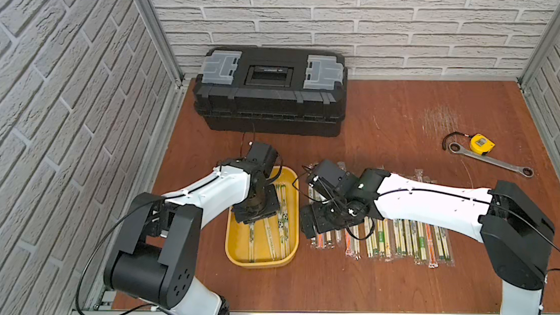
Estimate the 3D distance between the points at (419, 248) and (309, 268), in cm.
26.6
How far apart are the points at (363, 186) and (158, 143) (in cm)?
76.8
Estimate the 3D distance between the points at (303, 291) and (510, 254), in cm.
50.9
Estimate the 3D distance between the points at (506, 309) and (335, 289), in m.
0.357
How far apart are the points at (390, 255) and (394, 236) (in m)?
0.047
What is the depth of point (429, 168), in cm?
102.1
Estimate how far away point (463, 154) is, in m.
1.043
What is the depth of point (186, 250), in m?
0.459
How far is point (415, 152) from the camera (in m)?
1.050
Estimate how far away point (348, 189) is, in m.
0.674
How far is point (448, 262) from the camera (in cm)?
85.3
